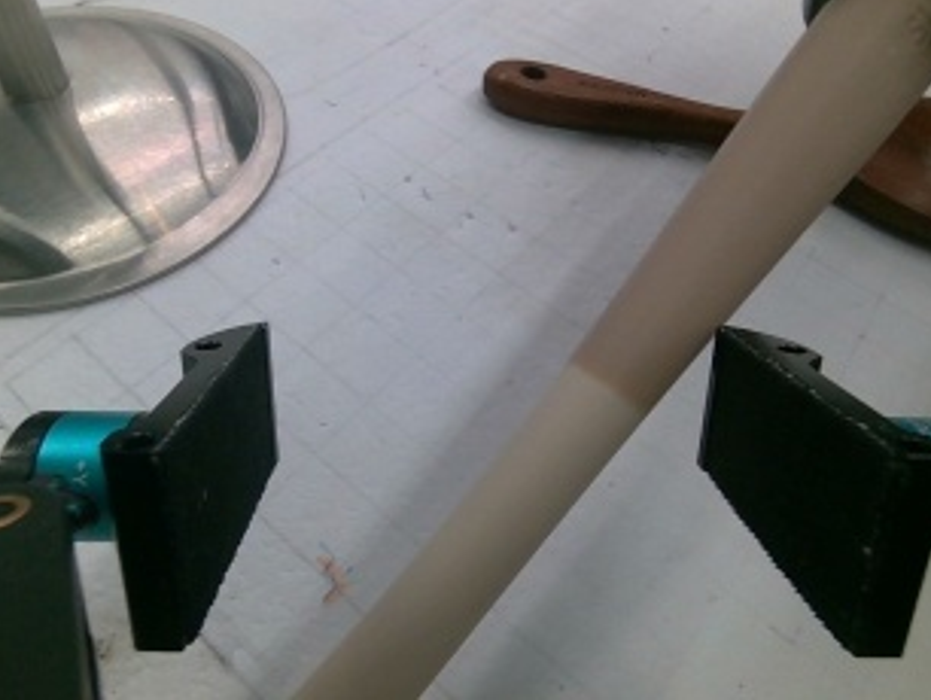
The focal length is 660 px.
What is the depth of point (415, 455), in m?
0.167
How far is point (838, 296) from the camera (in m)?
0.210
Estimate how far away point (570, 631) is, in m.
0.146
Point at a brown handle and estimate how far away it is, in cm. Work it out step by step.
Pixel: (540, 92)
Edges: (604, 129), (616, 82)
Span in pixels = sqrt((616 - 604)^2 + (129 - 82)^2) = 49 px
True span: about 1.7 cm
Distance = focal length * true span / span in pixels = 660 * 1.7 / 49 = 22.9 cm
